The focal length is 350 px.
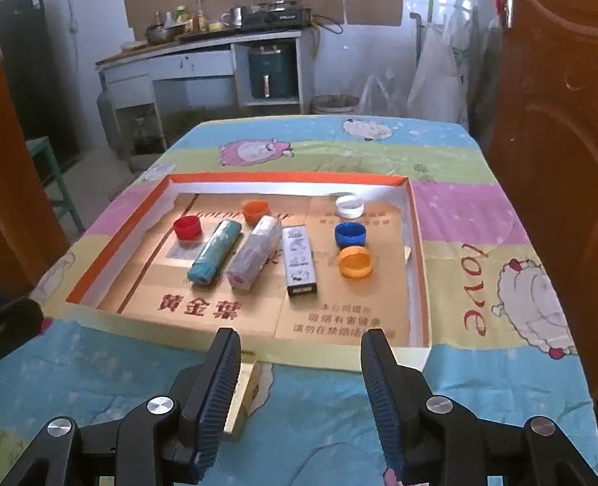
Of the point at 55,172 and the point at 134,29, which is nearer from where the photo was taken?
the point at 55,172

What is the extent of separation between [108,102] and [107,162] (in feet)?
1.499

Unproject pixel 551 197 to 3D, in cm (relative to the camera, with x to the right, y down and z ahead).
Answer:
(56.0, -10.2, 63.4)

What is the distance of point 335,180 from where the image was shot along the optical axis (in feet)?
1.296

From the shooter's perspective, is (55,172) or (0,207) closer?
(0,207)

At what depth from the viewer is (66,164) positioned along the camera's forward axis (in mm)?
2364

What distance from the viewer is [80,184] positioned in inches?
79.95

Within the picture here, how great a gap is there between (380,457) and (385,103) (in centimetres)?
130.4

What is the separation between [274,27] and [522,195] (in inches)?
50.97

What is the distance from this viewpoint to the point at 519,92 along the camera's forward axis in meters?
0.743

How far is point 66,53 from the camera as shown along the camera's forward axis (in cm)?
205.6

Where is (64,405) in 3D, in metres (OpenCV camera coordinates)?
(-0.187, 0.128, 0.213)

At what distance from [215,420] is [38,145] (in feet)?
5.531

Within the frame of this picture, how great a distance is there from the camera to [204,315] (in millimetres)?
283

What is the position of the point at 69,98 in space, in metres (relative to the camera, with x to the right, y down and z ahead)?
(-1.903, -1.197, 2.295)

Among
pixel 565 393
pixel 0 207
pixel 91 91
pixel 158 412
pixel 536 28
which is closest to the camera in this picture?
pixel 158 412

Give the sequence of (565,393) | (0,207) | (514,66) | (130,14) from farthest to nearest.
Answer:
1. (130,14)
2. (514,66)
3. (0,207)
4. (565,393)

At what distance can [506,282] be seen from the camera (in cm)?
28.6

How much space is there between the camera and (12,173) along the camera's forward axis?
28.4cm

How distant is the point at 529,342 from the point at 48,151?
70.31 inches

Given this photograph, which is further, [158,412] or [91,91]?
[91,91]

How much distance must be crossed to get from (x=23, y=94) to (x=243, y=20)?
68.90 inches

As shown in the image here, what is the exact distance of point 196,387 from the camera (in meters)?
0.085
